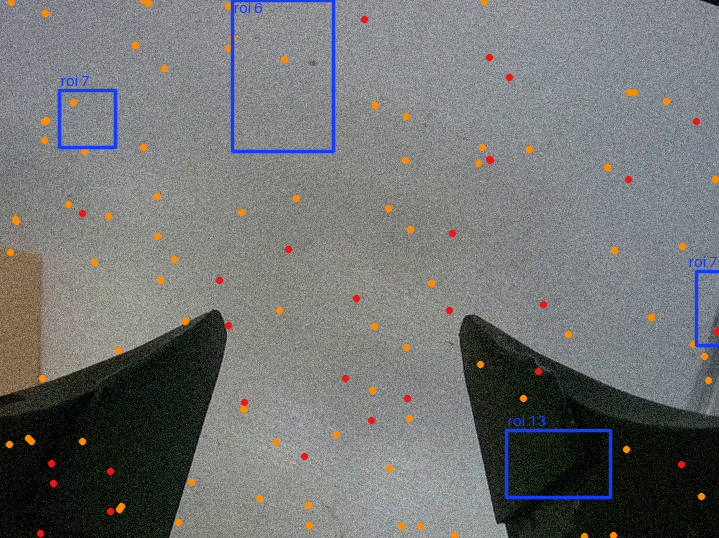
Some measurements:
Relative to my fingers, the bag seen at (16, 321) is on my left.
